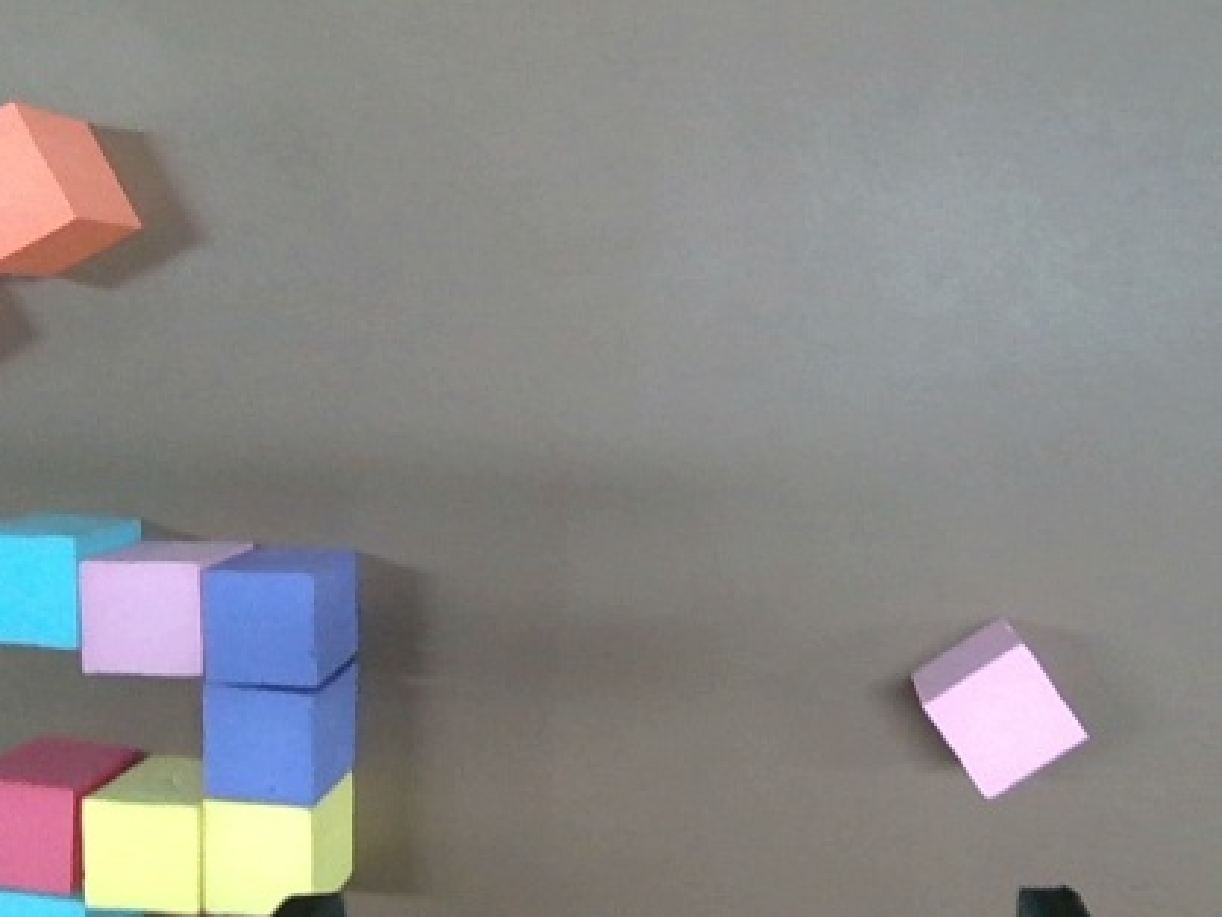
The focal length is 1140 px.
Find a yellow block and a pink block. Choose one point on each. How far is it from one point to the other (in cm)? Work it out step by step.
Yellow block: at (268, 850), depth ≈ 58.6 cm
Pink block: at (994, 703), depth ≈ 56.3 cm
Offset in the image plane ≈ 38.0 cm
Depth offset = 58.6 − 56.3 = 2.3 cm
Straight-line distance = √(offset in the image plane² + depth offset²) = √(38.0² + 2.3²) = 38.1 cm
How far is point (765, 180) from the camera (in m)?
0.59
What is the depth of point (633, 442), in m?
0.61
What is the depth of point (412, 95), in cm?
59.6
